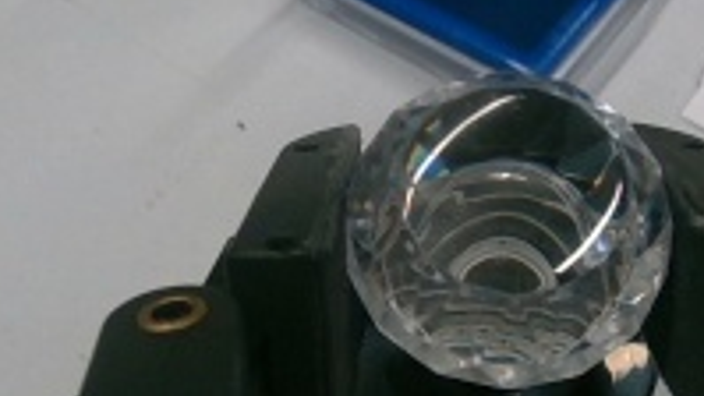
Prompt: Report the depth value at the round stamp at (511, 231).
A) 2.3 centimetres B) 1.1 centimetres C) 9.9 centimetres D) 4.8 centimetres
Response: C

Prompt: Work out how far point (68, 319) is from the camera's viewpoint.
A) 5.6 centimetres B) 10.6 centimetres C) 19.8 centimetres
Response: C

Prompt: Of point (419, 235) and point (376, 65), which is a longer way from the camera?
A) point (376, 65) B) point (419, 235)
Response: A

Prompt: In this picture, how far from the camera is point (454, 22)?
A) 36.1 centimetres B) 63.5 centimetres C) 20.5 centimetres D) 11.6 centimetres
Response: C

